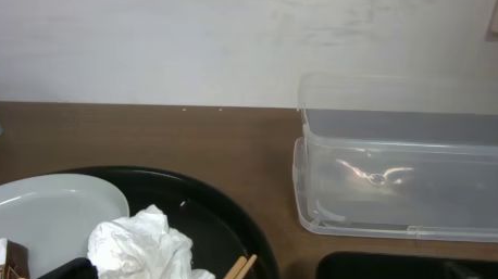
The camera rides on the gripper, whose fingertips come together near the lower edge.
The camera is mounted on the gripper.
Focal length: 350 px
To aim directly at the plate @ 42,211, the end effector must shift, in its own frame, down.
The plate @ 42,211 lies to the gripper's left.
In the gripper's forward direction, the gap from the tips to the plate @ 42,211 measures 23 cm.
